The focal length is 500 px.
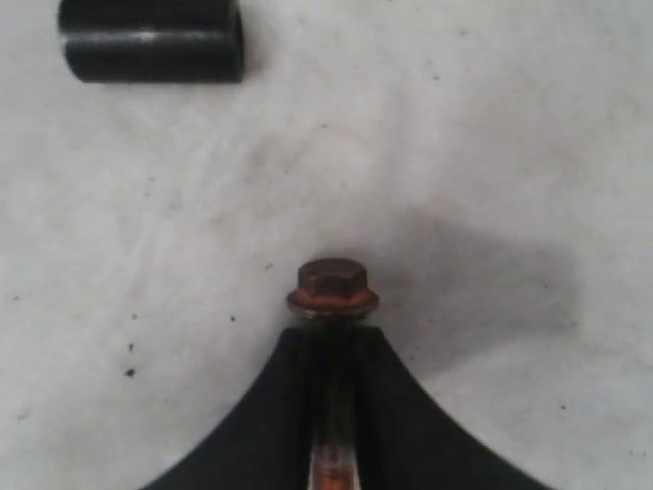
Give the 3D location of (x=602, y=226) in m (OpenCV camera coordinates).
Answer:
(0.069, 0.001, 0.128)

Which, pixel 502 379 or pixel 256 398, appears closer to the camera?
pixel 256 398

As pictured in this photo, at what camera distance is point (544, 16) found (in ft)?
0.41

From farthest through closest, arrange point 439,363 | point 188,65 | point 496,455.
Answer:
point 439,363
point 188,65
point 496,455

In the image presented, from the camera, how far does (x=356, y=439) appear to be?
0.10 metres

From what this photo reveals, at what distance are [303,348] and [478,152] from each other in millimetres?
64

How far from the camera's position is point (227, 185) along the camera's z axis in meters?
0.12

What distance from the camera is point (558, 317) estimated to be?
0.423ft

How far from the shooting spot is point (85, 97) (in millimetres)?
116

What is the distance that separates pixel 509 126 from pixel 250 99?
2.50 inches

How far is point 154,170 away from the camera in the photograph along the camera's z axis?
0.12 meters

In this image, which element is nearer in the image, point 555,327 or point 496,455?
point 496,455

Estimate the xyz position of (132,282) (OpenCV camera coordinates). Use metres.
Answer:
(-0.046, 0.014, 0.120)

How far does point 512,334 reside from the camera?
128mm

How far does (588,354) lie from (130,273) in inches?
4.56

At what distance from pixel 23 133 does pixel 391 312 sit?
95mm

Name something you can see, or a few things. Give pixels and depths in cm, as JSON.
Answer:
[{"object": "black sleeve", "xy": [152, 40], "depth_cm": 9.7}]

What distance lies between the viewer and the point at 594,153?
127 mm
